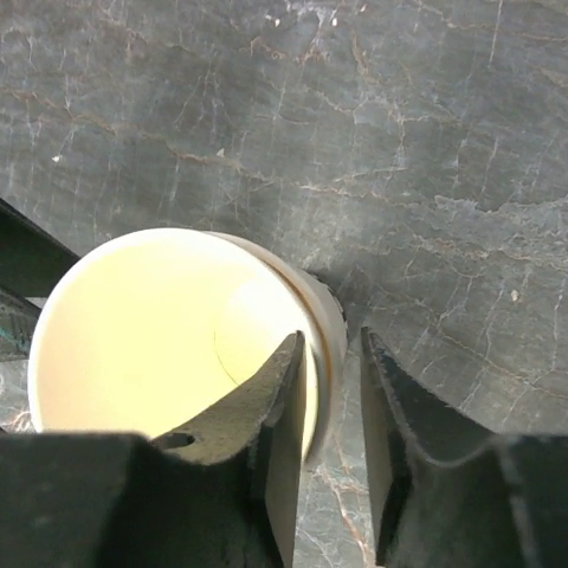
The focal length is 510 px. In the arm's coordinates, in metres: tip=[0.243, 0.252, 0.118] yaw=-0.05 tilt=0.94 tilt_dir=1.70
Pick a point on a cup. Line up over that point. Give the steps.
Cup: pixel (175, 308)
Where the gripper would land: (385, 326)
Gap right in the image ≈ -0.062 m
Gap up in the image ≈ 0.010 m
Image right, in the arm's axes = (cos(yaw), sin(yaw)) = (cos(-0.05), sin(-0.05)) = (0.999, -0.050)
Image up, in the arm's axes = (-sin(yaw), cos(yaw)) = (0.050, 0.999)
Move = gap right × image right + gap up × image up = -0.062 × (0.999, -0.050) + 0.010 × (0.050, 0.999) = (-0.061, 0.013) m
Target = tip + move = (0.243, 0.252) + (-0.061, 0.013) = (0.182, 0.265) m
Length of the move = √((-0.061)² + 0.013²) = 0.062 m
Lined up before the move (within 0.02 m)? 0.062 ≥ 0.02, so no
